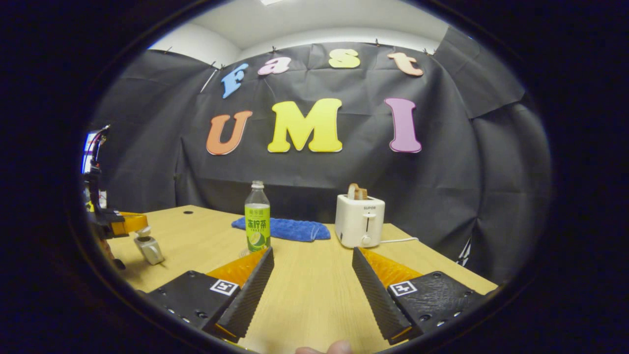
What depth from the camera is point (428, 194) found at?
1.852 feet

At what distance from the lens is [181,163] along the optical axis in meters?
0.817

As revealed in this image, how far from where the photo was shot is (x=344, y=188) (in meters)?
0.658

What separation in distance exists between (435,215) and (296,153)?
2.397 ft

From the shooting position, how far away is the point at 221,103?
0.847 meters

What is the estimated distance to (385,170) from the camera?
0.617 m

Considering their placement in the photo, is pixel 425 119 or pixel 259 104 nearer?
pixel 425 119

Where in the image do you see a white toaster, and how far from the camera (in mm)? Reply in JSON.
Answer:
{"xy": [359, 221], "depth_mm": 415}

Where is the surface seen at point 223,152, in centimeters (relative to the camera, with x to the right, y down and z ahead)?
(-52.6, -18.8, 78.1)

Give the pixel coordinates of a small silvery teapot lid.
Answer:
[143, 231]

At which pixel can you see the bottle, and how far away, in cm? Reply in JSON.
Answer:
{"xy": [257, 219], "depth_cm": 33.0}

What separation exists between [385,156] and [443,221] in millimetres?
462

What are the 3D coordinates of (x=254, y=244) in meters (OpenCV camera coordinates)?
(-0.145, 0.169, 0.325)

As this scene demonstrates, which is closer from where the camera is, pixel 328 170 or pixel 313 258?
pixel 313 258

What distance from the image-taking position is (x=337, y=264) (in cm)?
34.5

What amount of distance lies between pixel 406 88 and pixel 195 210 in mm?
1388

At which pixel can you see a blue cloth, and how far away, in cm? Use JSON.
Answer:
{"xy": [290, 228], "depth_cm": 55.7}

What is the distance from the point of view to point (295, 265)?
0.335m

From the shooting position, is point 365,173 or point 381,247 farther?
point 365,173

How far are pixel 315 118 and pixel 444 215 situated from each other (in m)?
0.815

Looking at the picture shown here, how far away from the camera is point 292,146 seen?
0.716m
